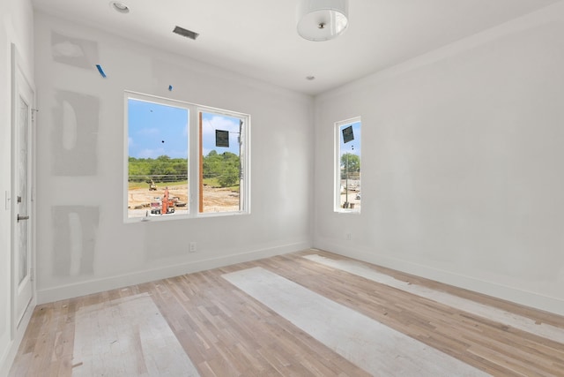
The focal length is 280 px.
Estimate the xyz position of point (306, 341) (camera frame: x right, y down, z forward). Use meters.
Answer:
(0.19, 1.22, 2.21)

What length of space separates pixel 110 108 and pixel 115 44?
0.75 metres

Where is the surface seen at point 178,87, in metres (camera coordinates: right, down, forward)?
(-1.40, -1.36, 3.75)

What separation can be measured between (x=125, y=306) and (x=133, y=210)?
118cm

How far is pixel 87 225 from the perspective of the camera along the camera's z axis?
10.1 ft

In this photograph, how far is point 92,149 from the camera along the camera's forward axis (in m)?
3.12

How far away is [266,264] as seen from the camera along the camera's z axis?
4.29m

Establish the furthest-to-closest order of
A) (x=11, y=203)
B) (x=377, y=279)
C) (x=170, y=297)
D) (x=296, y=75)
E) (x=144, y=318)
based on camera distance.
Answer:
(x=296, y=75) → (x=377, y=279) → (x=170, y=297) → (x=144, y=318) → (x=11, y=203)

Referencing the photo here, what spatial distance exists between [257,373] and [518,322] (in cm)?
240

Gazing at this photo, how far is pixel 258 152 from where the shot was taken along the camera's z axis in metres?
4.60

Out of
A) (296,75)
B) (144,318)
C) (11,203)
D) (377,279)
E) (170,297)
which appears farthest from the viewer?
(296,75)

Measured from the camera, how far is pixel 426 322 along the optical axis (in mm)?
2496

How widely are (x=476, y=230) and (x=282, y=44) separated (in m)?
3.24

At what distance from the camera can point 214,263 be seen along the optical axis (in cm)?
406

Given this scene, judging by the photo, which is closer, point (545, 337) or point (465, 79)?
point (545, 337)

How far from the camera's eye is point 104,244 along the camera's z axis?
10.5 feet

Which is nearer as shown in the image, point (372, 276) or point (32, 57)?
point (32, 57)

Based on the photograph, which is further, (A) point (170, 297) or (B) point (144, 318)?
(A) point (170, 297)

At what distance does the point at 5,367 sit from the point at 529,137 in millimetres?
4815

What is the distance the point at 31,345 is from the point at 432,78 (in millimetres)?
4943

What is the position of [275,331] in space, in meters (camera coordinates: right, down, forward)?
(-0.06, 1.22, 2.36)

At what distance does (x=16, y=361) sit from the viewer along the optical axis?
1929mm

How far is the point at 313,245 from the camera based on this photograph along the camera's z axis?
17.7ft
